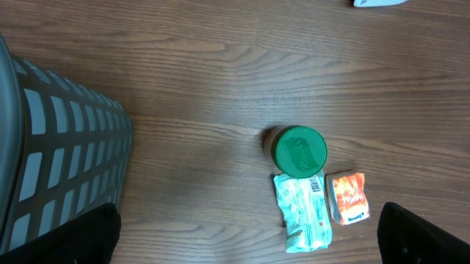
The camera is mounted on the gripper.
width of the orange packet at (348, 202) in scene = 5.5 cm
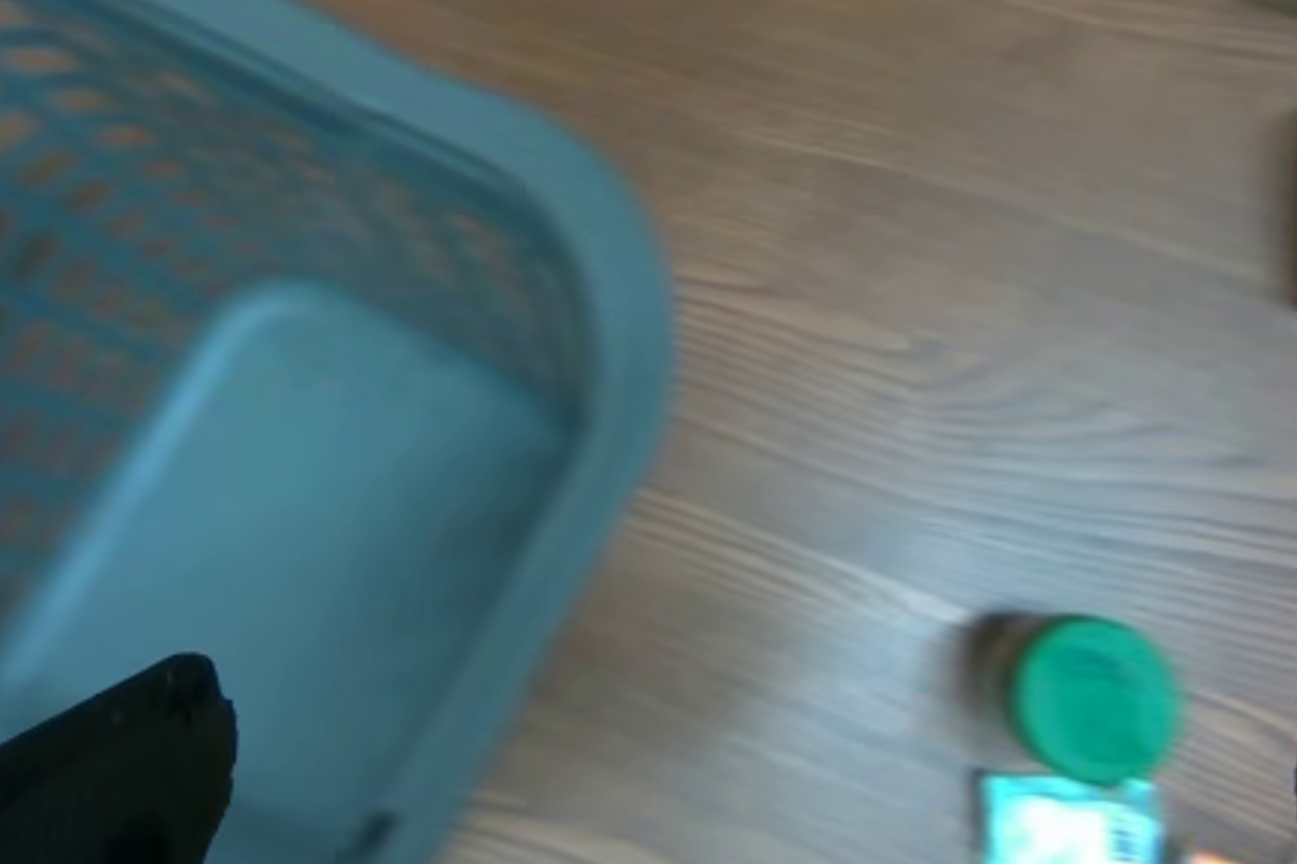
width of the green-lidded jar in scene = 7.0 cm
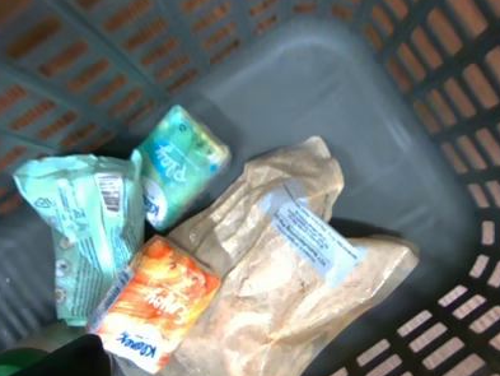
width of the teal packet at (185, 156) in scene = 6.2 cm
